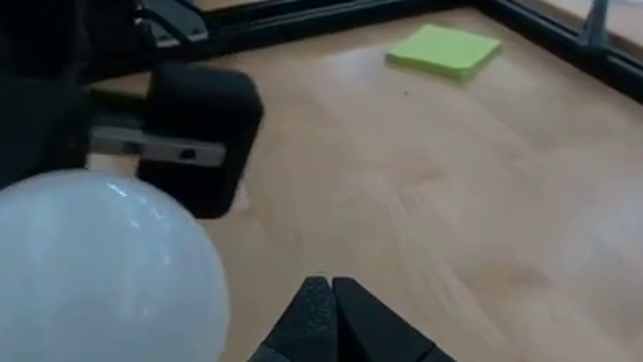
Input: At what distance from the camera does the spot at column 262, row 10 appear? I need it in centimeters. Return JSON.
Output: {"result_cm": 56.5}
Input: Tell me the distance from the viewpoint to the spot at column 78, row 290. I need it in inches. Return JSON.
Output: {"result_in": 3.8}
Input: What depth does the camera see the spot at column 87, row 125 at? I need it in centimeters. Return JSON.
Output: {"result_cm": 16.6}
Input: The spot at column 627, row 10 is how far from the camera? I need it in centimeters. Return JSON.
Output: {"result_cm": 56.2}
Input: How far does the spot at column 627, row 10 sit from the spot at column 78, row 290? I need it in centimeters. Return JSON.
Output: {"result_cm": 61.1}
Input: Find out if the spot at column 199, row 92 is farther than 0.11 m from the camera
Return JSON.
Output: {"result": true}
